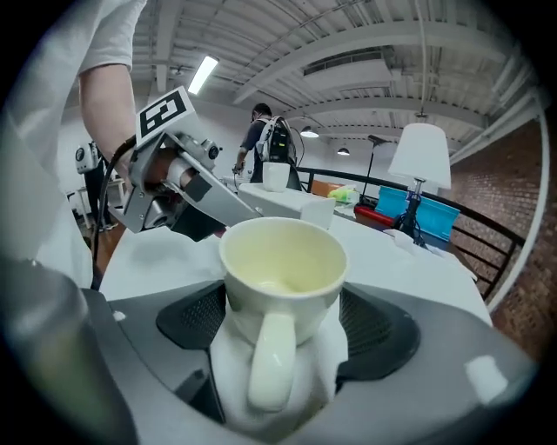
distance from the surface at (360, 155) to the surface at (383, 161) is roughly 0.94 metres
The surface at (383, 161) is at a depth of 3.90 metres.
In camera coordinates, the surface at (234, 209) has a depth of 0.12 metres.
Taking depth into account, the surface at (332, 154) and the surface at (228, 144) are 4.35 metres apart.
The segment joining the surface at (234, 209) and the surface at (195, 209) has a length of 0.06 metres.
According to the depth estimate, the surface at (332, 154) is 5.25 metres from the camera.
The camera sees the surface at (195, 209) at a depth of 0.13 metres.
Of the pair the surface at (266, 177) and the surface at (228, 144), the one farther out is the surface at (228, 144).
